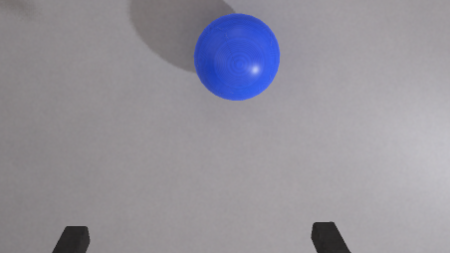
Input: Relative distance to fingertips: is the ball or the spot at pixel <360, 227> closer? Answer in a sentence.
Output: Of the ball and the spot at pixel <360, 227>, the manipulator's fingertips sit nearer to the ball.
